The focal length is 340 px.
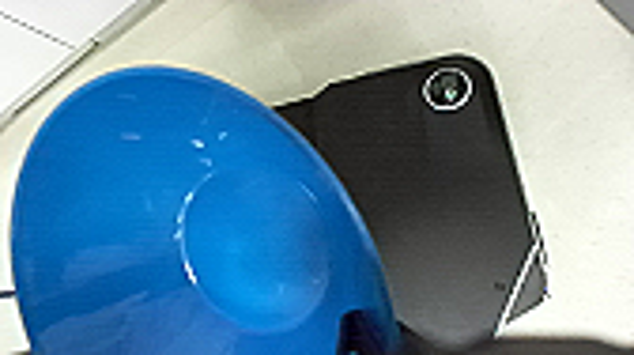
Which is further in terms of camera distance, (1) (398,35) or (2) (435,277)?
(1) (398,35)

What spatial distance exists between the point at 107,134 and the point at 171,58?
90.5 cm

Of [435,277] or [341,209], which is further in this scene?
[435,277]

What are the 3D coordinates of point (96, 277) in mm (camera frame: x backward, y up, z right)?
(-178, -53, -115)

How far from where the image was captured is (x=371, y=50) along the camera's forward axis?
0.762 meters

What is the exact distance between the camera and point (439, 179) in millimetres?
403

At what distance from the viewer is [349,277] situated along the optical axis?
134mm

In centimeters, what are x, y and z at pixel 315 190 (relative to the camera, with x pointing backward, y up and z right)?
(-15.0, -0.6, 0.0)

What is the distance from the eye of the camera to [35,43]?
903mm

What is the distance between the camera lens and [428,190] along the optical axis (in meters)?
0.405

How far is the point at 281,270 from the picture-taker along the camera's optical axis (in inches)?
6.69

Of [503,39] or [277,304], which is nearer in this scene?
[277,304]

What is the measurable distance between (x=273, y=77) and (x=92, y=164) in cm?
71.1

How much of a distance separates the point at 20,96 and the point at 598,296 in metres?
1.513

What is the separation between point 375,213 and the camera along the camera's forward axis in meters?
0.421

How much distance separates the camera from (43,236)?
16.6cm

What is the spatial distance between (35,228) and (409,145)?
1.201ft

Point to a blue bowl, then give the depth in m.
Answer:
(190, 228), 0.193 m
